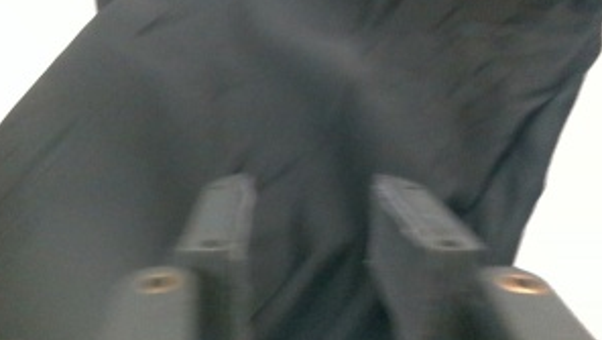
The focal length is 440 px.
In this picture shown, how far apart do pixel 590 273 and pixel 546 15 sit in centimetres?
13.4

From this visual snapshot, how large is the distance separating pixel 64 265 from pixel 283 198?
0.091 m

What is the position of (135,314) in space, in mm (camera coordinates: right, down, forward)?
(-24, 21, 61)

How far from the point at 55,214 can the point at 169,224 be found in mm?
49

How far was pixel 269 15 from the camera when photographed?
225 mm

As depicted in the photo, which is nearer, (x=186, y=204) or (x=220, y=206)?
(x=220, y=206)

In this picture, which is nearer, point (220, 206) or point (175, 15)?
point (220, 206)

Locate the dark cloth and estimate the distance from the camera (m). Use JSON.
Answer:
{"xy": [330, 110], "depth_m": 0.198}

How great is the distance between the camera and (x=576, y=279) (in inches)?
6.08

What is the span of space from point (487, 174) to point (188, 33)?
15.8 centimetres

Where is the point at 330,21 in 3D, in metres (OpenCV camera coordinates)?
(0.014, -0.074, 0.224)

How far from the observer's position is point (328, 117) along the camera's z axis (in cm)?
19.7

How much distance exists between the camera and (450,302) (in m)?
0.076

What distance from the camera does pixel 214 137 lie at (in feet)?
0.647

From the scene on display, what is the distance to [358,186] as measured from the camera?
0.589 feet

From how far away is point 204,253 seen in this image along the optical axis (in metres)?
0.074

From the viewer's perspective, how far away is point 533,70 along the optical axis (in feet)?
0.684

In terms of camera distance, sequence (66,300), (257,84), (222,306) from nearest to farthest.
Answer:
(222,306) → (66,300) → (257,84)
